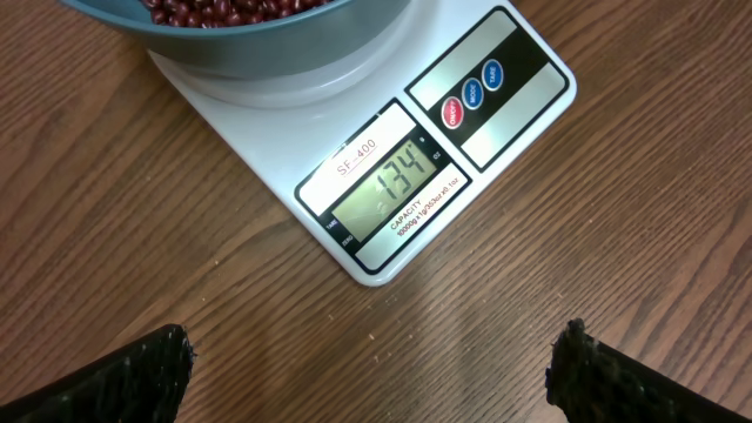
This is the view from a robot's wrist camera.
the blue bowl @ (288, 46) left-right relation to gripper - Left.
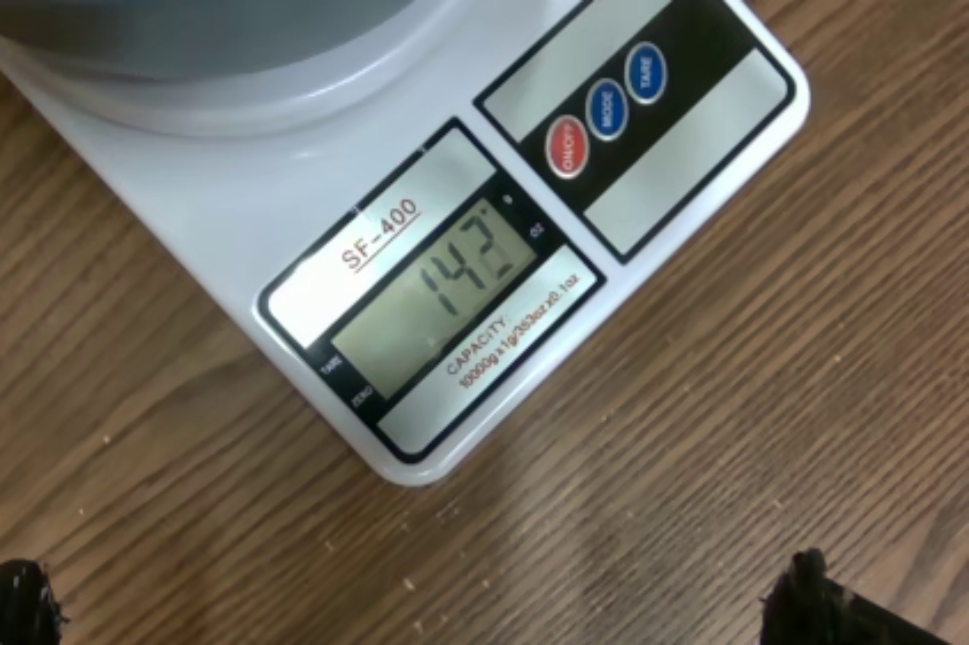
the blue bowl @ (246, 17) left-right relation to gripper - Left.
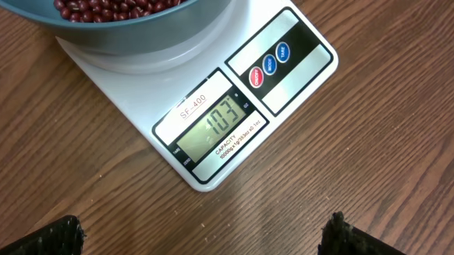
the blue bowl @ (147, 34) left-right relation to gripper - Left.
